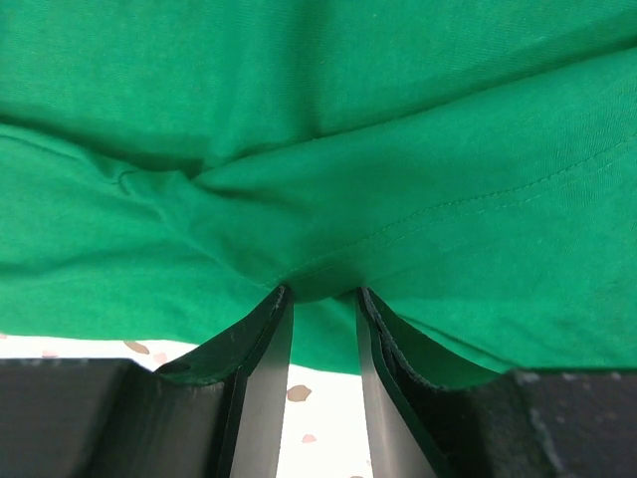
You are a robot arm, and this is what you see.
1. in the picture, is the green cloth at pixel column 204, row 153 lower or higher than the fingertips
higher
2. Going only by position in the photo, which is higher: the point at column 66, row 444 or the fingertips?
the fingertips
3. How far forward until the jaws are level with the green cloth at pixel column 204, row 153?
3.0 centimeters
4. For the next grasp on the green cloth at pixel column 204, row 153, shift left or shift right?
left
